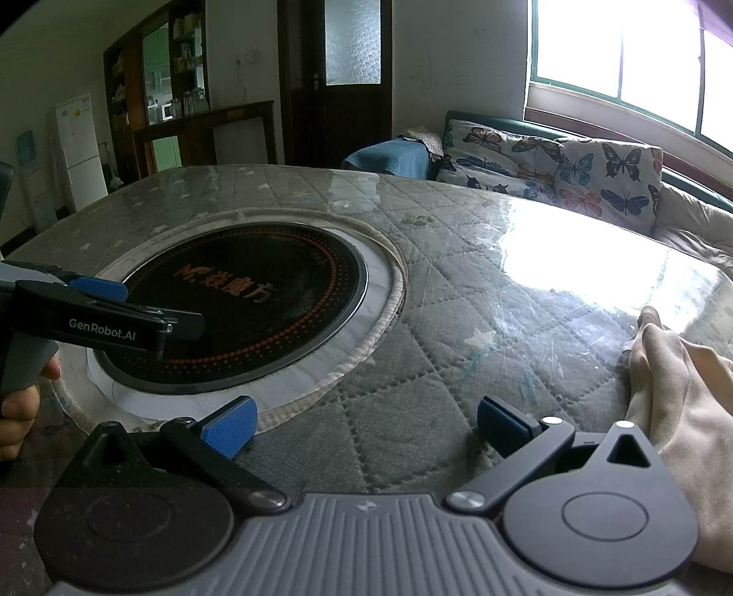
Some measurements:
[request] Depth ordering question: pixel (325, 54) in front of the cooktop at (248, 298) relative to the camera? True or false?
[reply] false
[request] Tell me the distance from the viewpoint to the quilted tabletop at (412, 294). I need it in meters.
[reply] 0.24 m, roughly.
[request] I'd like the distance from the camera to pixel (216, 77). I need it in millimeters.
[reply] 2116 mm, roughly.
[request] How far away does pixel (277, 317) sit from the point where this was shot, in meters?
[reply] It's 0.23 m away.
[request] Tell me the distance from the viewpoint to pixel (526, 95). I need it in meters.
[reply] I'd estimate 1.43 m.
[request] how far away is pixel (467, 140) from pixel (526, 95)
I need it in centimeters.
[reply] It's about 50 cm.
